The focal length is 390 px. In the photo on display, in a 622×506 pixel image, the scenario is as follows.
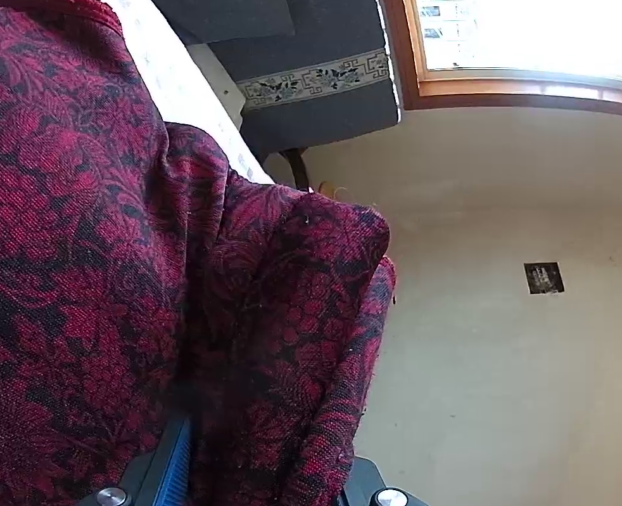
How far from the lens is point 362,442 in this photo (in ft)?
4.856

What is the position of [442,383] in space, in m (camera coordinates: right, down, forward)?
(0.576, 0.530, 1.525)

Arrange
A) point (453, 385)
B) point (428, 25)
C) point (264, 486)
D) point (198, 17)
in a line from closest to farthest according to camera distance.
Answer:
point (264, 486), point (198, 17), point (428, 25), point (453, 385)

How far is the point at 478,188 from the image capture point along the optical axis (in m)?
1.772

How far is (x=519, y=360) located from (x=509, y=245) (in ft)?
1.866

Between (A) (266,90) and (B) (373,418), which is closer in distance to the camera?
(A) (266,90)

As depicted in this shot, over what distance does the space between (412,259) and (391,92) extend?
2.870ft

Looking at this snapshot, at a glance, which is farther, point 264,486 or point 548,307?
point 548,307

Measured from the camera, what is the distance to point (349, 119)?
1271mm

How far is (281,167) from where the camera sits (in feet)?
4.716

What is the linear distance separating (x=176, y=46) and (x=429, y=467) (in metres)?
1.601

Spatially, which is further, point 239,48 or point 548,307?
point 548,307

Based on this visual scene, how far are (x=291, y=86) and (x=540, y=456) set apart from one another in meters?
1.668

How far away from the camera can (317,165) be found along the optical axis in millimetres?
1721

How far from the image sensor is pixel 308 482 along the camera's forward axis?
0.071 metres

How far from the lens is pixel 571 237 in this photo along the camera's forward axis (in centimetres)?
169.6

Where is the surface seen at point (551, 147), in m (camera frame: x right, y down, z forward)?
(1.107, -0.523, 1.491)

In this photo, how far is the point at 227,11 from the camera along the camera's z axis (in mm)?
820

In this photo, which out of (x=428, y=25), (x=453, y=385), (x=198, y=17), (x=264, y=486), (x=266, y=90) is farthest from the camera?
(x=453, y=385)

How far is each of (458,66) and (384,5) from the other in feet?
1.709

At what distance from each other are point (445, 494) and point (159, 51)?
1652mm

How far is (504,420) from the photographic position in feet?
4.516

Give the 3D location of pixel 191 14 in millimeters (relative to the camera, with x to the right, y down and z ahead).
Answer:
(-263, -609, 807)
